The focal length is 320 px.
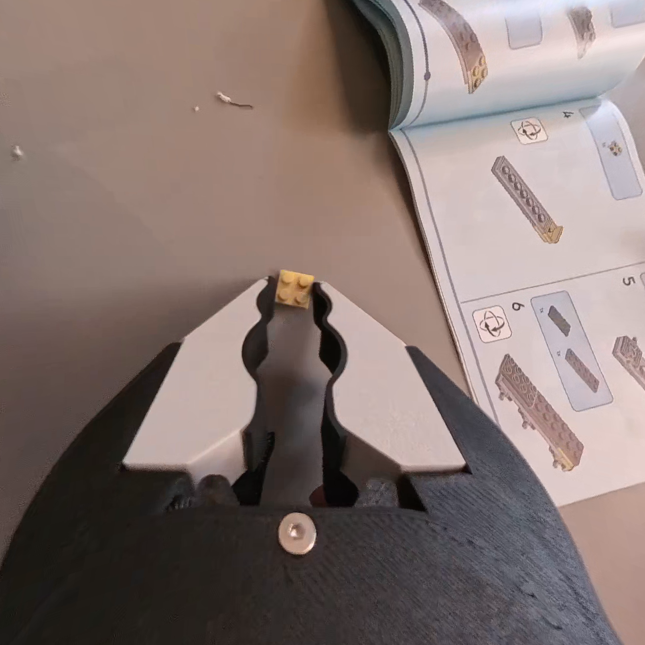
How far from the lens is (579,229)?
0.584ft

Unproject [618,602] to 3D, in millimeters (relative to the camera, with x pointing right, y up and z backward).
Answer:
(122, -116, -149)

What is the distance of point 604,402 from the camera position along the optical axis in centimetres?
16.4

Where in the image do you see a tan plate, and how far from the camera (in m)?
(293, 288), 0.152 m

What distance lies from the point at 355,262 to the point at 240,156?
82 millimetres

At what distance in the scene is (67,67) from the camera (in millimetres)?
159

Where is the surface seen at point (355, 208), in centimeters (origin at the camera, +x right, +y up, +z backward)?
(1.6, 5.9, -16.6)

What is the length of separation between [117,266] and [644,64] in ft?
1.057

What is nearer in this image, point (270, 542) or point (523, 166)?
point (270, 542)

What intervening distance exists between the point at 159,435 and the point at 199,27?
22.2cm

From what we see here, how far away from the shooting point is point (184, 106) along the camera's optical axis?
6.45 inches

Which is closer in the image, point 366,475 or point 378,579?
point 378,579

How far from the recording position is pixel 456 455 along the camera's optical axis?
0.231 ft

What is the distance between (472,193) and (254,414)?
162 mm

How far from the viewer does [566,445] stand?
6.23 inches

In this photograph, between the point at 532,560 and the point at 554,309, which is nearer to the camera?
the point at 532,560

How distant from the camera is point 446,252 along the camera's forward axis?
0.167 meters

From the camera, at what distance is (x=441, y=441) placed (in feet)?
0.239
